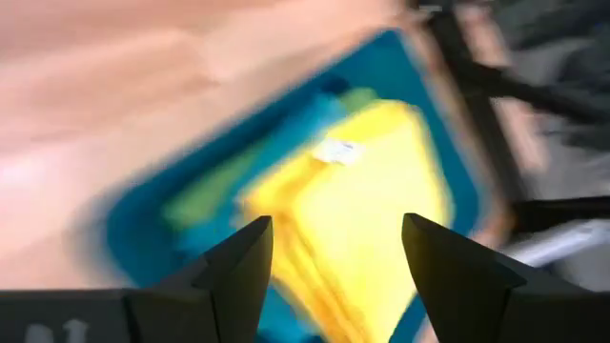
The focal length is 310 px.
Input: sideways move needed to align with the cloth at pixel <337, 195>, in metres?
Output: Right by 0.005 m
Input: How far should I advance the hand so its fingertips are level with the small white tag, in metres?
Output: Roughly 0.073 m
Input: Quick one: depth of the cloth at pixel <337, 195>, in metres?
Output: Roughly 0.162 m
